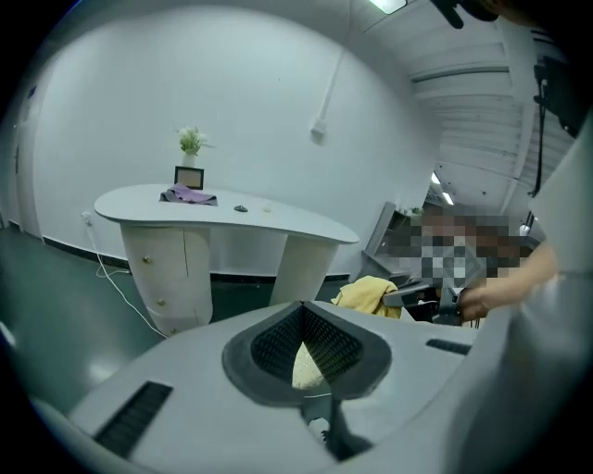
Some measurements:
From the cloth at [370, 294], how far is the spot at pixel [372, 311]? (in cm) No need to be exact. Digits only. 4
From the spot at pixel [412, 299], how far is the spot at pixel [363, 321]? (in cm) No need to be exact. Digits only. 21
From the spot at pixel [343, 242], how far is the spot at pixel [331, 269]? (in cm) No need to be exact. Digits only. 100
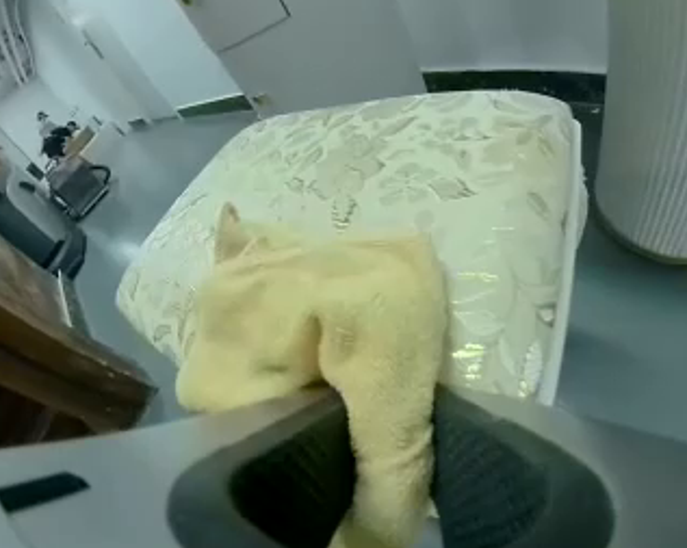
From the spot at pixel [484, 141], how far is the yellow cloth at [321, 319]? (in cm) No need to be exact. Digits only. 13
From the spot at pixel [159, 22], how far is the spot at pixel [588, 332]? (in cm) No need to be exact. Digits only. 236
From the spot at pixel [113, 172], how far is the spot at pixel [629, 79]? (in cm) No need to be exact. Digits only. 338
